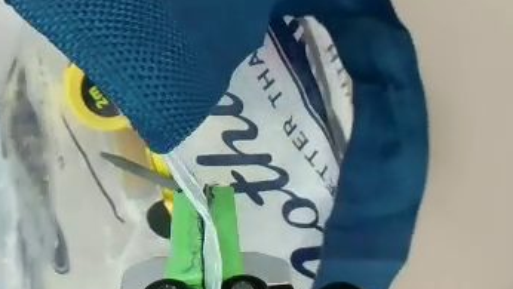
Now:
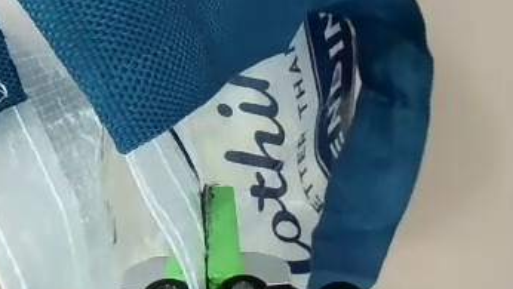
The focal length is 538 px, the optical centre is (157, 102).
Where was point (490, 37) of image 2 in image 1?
[438, 32]
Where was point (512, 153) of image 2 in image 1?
[464, 145]
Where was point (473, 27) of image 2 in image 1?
[421, 22]
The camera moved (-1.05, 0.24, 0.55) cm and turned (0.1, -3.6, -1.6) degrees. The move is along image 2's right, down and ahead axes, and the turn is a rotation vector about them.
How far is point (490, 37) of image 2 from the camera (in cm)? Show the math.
Same point in image 1: (438, 32)
Lens distortion: too large to triangulate
Estimated depth: about 31.5 cm
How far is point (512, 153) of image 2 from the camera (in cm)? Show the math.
Same point in image 1: (464, 145)
Lens distortion: too large to triangulate
Estimated depth: about 32.9 cm
